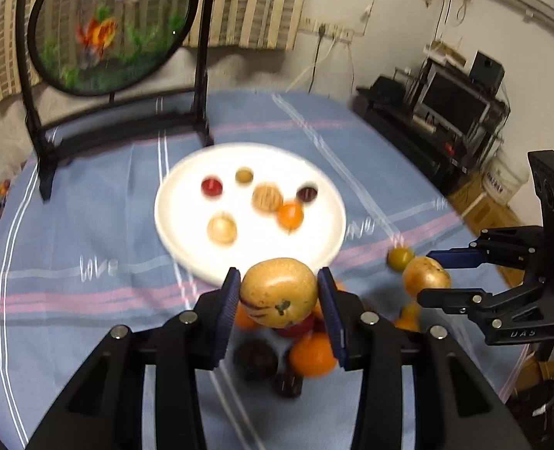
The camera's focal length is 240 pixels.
[INFO] the point at column 264, row 155 camera distance: 38.8 cm
[INFO] Distance (the point at column 273, row 164, the tan fruit located at column 278, row 292): 30.8 cm
[INFO] true distance the point at column 381, row 122 to the point at column 387, row 249: 103.8 cm
[INFO] the tan fruit located at column 278, row 292 range from camera: 11.0 cm
[INFO] the point at column 387, row 249 vs the point at column 273, row 164 closest: The point at column 387, row 249
